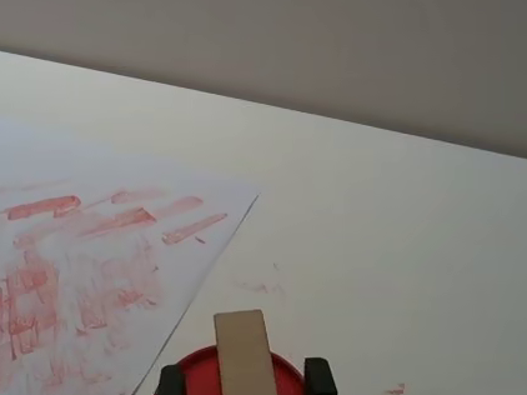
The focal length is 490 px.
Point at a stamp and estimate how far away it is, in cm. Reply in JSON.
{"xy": [249, 385], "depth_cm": 15.4}
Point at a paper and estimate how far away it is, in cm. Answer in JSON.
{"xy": [20, 280], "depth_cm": 24.7}
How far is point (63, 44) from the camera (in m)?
0.425
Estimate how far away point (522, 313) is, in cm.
23.4
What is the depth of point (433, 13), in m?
0.308
